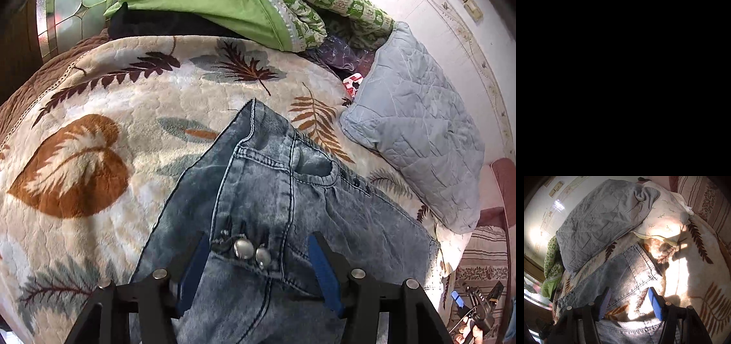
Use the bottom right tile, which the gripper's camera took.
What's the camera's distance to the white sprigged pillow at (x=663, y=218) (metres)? about 0.195 metres
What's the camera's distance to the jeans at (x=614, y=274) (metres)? about 0.252 metres
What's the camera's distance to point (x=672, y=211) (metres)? about 0.181 metres
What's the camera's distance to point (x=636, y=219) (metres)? about 0.248 metres
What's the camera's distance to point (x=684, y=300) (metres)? about 0.133 metres
